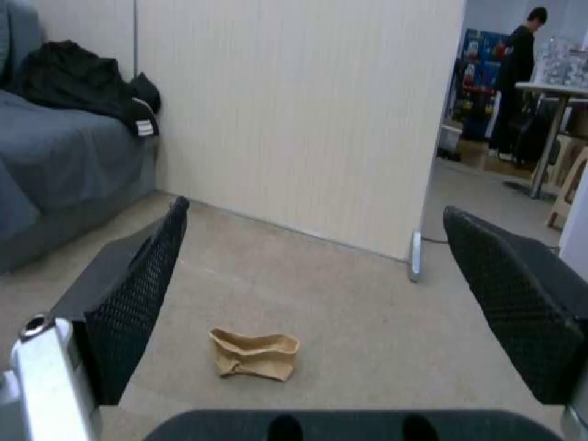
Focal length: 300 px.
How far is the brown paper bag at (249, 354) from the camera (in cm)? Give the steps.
True size ≈ 18.1 cm
Opposite edges: (213, 351), (295, 359)
Apparent size = √((295 − 213)² + (359 − 351)²) = 82 px
Depth = focal length × true size / apparent size = 300 × 18.1 / 82 = 66.2 cm
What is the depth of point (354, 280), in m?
1.083
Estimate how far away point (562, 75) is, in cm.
270.4
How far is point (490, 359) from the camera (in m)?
0.846
